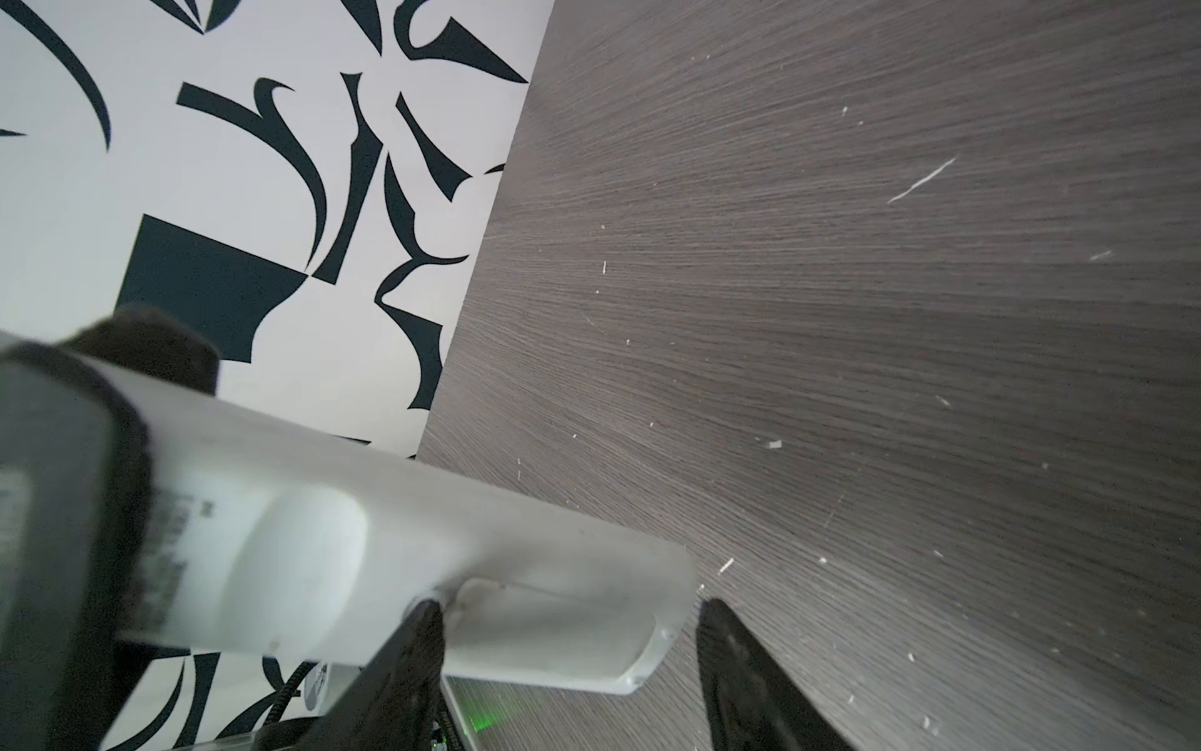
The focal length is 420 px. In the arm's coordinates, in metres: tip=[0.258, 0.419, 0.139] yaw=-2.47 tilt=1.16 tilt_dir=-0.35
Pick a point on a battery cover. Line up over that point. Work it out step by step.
Battery cover: at (532, 601)
Spot straight below the gripper: (674, 611)
Error right in the image ≈ -0.012 m
Error up in the image ≈ 0.002 m
Image right, in the arm's axes = (cos(yaw), sin(yaw)) = (cos(-2.47), sin(-2.47)) = (-0.783, -0.622)
Image up, in the arm's axes = (-sin(yaw), cos(yaw)) = (0.622, -0.783)
Move = error right × image right + error up × image up = -0.012 × (-0.783, -0.622) + 0.002 × (0.622, -0.783) = (0.011, 0.006) m
Target = tip + move = (0.258, 0.419) + (0.011, 0.006) = (0.269, 0.425) m
Length of the move = √(0.011² + 0.006²) = 0.013 m
Lined up already (within 0.02 m)? 0.013 < 0.02, so yes
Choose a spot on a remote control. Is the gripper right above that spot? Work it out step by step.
Remote control: at (390, 532)
Spot straight below the gripper: (674, 611)
Error right in the image ≈ -0.013 m
Error up in the image ≈ 0.016 m
Image right, in the arm's axes = (cos(yaw), sin(yaw)) = (cos(-2.47), sin(-2.47)) = (-0.783, -0.622)
Image up, in the arm's axes = (-sin(yaw), cos(yaw)) = (0.622, -0.783)
Move = error right × image right + error up × image up = -0.013 × (-0.783, -0.622) + 0.016 × (0.622, -0.783) = (0.020, -0.004) m
Target = tip + move = (0.258, 0.419) + (0.020, -0.004) = (0.278, 0.415) m
Length of the move = √(0.020² + (-0.004)²) = 0.02040 m
Lined up (within 0.02 m)? 0.02040 ≥ 0.02, so no
